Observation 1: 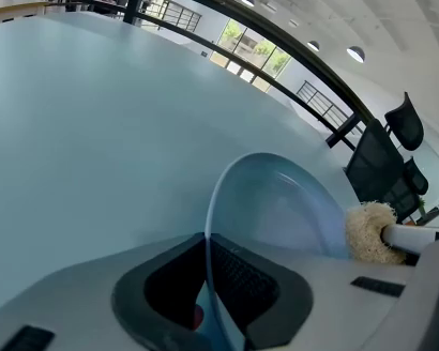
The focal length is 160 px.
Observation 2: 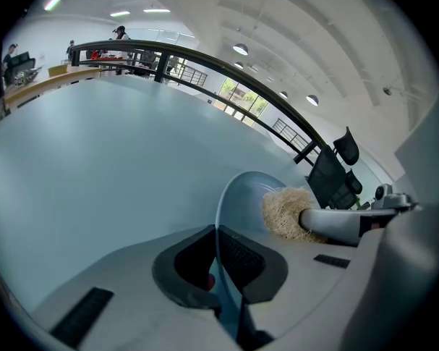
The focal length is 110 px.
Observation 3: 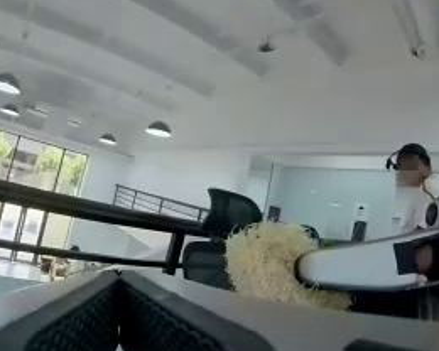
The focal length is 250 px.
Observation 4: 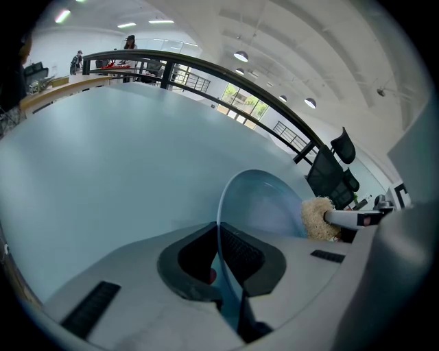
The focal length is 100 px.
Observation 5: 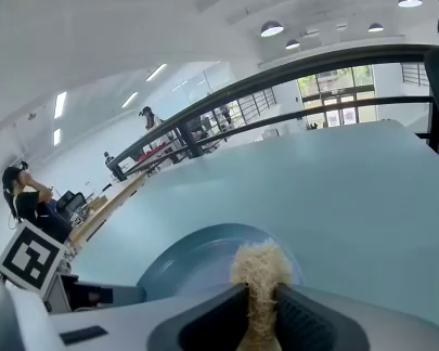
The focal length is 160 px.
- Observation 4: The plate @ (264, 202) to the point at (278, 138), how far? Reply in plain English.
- The straight-line distance between the plate @ (264, 202) and the point at (278, 138) is 84.0 centimeters.
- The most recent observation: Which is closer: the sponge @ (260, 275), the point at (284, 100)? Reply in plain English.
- Of the sponge @ (260, 275) and the point at (284, 100), the one in front from the camera's view is the sponge @ (260, 275).
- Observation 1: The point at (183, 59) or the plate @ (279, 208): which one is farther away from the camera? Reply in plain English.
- Measured from the camera, the farther of the point at (183, 59) and the plate @ (279, 208) is the point at (183, 59).
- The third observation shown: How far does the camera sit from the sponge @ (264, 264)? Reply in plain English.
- The sponge @ (264, 264) lies at roughly 18.5 centimeters from the camera.
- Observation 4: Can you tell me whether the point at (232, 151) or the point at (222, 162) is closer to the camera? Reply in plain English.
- Between the point at (232, 151) and the point at (222, 162), the lens is nearest to the point at (222, 162).
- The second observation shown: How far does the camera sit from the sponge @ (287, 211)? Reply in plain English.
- By my estimate, the sponge @ (287, 211) is 11.9 centimeters from the camera.
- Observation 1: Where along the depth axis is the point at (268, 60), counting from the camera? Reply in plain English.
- The depth at the point at (268, 60) is 496.4 centimeters.
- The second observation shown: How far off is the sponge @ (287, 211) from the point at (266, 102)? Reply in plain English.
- distance from the point at (266, 102) to the sponge @ (287, 211) is roughly 687.4 centimeters
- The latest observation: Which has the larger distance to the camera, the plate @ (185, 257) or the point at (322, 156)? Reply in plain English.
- From the camera's viewpoint, the farther of the plate @ (185, 257) and the point at (322, 156) is the point at (322, 156).
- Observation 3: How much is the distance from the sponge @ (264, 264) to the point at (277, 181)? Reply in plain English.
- In the real scene, the sponge @ (264, 264) and the point at (277, 181) are separated by 586.5 centimeters, point to point.
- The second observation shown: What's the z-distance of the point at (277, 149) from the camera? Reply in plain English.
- The camera sees the point at (277, 149) at a depth of 55.5 centimeters.
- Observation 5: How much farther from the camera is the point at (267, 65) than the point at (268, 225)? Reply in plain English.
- Compared with the point at (268, 225), the point at (267, 65) is farther from the lens by 542.1 centimeters.
